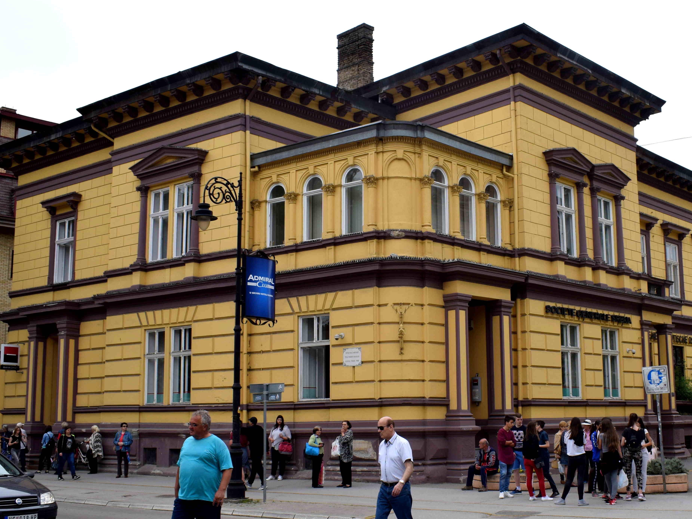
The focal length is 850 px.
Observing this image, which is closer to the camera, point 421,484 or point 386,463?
point 386,463

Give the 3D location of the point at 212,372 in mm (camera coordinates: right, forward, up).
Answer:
(-3929, 25499, -3366)

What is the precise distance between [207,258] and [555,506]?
13429mm

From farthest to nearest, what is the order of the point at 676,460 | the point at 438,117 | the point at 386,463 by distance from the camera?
1. the point at 438,117
2. the point at 676,460
3. the point at 386,463

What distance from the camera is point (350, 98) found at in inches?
1085

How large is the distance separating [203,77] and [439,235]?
887cm

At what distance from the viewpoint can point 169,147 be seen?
2748 cm

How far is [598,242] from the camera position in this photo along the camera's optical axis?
2734cm

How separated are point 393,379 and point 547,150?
9039mm

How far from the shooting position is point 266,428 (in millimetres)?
21121

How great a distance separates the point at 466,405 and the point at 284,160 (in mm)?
8891

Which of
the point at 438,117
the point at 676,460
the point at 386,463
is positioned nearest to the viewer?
the point at 386,463

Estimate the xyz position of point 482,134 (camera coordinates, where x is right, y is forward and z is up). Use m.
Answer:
(4.21, 26.03, 3.86)

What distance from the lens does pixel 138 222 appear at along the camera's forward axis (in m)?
28.6

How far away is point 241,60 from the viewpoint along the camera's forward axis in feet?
82.6

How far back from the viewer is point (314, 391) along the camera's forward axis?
23820 mm

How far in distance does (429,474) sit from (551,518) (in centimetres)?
671

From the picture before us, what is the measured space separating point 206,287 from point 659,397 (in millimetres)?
13307

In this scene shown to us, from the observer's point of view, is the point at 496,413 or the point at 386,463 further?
the point at 496,413

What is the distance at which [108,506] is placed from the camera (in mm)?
19239

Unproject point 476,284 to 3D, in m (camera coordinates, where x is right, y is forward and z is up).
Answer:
(3.55, 22.93, -0.69)

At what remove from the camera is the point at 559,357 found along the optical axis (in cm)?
2480
